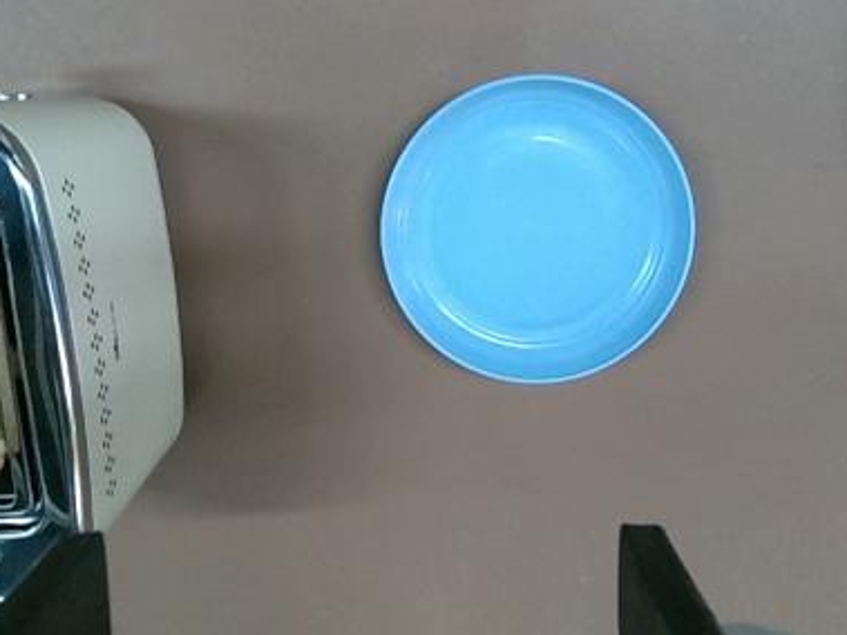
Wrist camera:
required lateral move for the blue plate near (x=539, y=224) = right
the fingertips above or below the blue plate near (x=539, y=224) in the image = below
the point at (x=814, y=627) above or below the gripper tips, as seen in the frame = below
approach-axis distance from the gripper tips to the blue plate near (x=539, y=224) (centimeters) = 40.5
